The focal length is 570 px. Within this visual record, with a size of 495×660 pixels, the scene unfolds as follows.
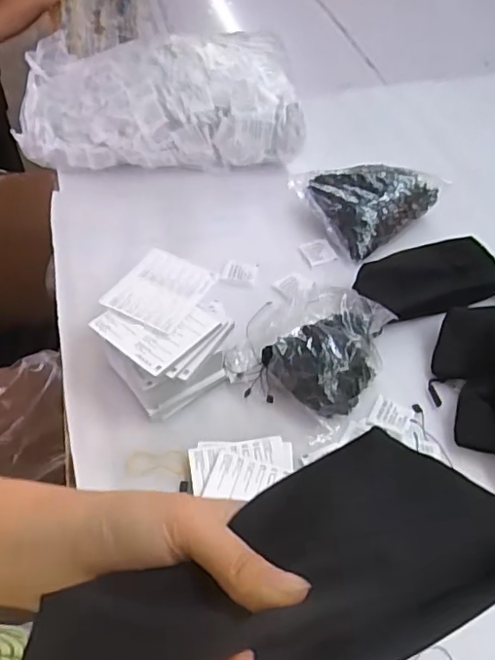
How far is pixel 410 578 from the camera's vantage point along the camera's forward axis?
7.47 inches

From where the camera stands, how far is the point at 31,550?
0.803ft

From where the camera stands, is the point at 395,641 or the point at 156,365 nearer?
the point at 395,641

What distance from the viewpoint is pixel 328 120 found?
1.050 m

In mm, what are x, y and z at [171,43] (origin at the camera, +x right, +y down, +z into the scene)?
(-115, -438, 867)

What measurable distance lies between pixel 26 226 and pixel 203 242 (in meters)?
0.666

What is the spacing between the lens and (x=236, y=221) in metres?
0.761

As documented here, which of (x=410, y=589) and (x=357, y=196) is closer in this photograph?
(x=410, y=589)

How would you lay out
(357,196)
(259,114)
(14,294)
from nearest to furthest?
(357,196) < (259,114) < (14,294)

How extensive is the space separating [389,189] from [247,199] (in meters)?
0.188

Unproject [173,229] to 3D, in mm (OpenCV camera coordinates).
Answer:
(-99, -136, 760)

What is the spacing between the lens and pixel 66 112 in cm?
84.8

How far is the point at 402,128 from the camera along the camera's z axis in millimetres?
1049

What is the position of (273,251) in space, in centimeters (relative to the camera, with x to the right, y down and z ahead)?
(3.4, -10.3, 74.3)

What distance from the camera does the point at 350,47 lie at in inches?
44.26

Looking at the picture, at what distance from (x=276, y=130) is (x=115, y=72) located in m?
0.256

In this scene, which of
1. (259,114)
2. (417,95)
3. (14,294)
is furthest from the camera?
(14,294)

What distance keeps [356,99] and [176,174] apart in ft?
1.267

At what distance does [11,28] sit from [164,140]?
67.4cm

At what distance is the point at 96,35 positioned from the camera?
1214 millimetres

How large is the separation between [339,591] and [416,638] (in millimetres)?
27

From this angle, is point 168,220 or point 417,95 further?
point 417,95

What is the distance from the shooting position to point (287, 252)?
2.429 ft
